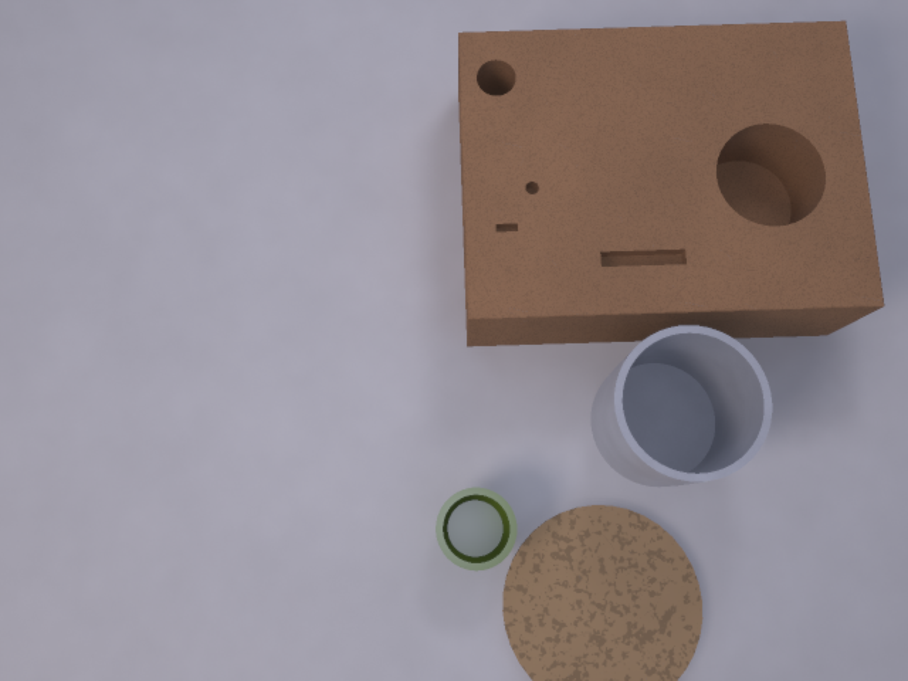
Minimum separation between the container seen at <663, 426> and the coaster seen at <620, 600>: 1.5cm
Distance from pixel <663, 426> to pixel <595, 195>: 13.1cm
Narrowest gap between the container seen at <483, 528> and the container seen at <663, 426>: 5.7cm
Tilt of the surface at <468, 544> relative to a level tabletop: 0°
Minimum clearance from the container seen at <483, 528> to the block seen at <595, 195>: 7.7cm
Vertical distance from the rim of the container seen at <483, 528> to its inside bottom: 2.8cm
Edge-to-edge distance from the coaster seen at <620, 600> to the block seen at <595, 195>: 8.7cm
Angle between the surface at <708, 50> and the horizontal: 0°
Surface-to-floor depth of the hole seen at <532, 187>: 0.8cm
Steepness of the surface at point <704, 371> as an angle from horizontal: 89°
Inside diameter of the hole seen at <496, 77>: 2.0cm
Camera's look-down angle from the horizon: 78°
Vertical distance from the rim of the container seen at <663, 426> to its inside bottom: 7.4cm
